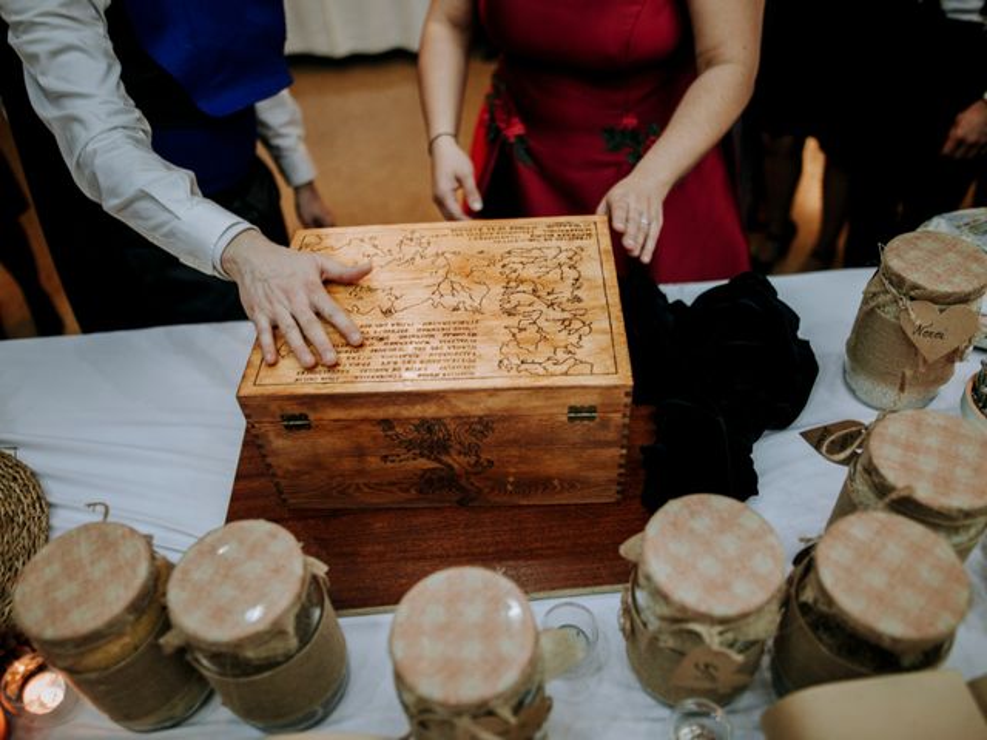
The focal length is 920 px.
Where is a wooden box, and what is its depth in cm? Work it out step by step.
Pixel: (457, 373)
Edge pixels: (253, 435), (620, 321)
Size in the image = sqrt((620 - 253)^2 + (435 - 321)^2) = 384 px
True size ≈ 36.5 cm
Distance from the camera = focal length * true size / size in the image = 920 * 36.5 / 384 = 87.4 cm
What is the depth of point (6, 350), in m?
1.09
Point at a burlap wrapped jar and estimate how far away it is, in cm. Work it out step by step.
Pixel: (700, 598)
Edge pixels: (679, 700), (720, 497)
Size in the image = sqrt((720 - 679)^2 + (700 - 497)^2) = 207 px
True size ≈ 14.9 cm
Distance from the camera = focal length * true size / size in the image = 920 * 14.9 / 207 = 66.2 cm
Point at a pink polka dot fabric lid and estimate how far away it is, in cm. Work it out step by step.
Pixel: (893, 578)
Edge pixels: (824, 535), (961, 620)
Size in the image = sqrt((961 - 824)^2 + (620 - 535)^2) = 161 px
True size ≈ 11.1 cm
Distance from the camera = focal length * true size / size in the image = 920 * 11.1 / 161 = 63.4 cm
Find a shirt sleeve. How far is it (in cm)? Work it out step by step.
Pixel: (286, 137)
Edge pixels: (272, 97), (301, 184)
Size in the image = sqrt((301 - 272)^2 + (184 - 97)^2) = 92 px
True size ≈ 13.7 cm
Distance from the camera = focal length * true size / size in the image = 920 * 13.7 / 92 = 137.0 cm
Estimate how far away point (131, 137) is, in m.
0.97
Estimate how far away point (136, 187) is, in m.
0.94
